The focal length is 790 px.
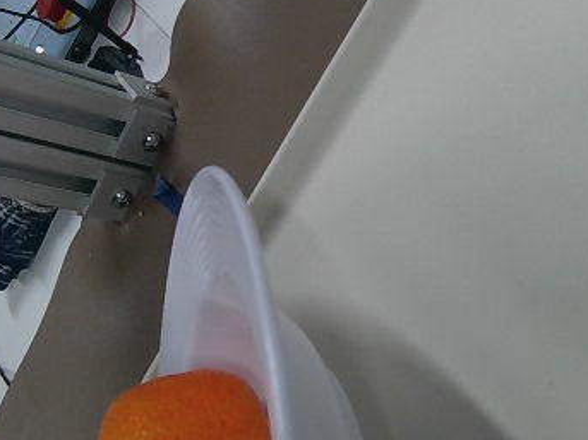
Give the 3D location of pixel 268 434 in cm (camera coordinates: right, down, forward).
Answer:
(-0.6, 5.2, 19.1)

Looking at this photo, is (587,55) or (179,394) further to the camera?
(587,55)

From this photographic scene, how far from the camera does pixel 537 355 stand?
0.229m

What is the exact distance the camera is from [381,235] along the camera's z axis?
0.904 feet

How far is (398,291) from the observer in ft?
0.875

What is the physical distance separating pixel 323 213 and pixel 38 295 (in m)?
0.456

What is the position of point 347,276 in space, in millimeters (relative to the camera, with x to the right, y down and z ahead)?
(19, 20, 283)

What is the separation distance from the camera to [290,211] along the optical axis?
1.013ft

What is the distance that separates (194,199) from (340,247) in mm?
58

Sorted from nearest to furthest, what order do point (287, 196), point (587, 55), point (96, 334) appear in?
point (587, 55), point (287, 196), point (96, 334)

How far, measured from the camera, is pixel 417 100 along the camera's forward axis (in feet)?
0.897

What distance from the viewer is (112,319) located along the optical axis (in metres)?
0.386

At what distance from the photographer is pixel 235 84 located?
0.344 metres

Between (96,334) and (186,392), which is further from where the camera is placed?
(96,334)

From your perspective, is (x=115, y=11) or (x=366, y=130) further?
(x=115, y=11)

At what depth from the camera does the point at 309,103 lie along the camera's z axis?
0.295 m

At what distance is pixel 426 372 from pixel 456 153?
7.0 cm

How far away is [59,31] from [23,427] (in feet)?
1.170

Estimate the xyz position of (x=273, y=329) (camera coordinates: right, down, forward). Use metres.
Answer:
(-0.004, 0.023, 0.163)

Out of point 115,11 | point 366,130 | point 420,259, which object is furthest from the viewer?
point 115,11

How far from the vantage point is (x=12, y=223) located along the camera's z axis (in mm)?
659

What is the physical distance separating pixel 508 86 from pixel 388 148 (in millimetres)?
47

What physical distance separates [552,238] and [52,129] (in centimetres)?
21.8
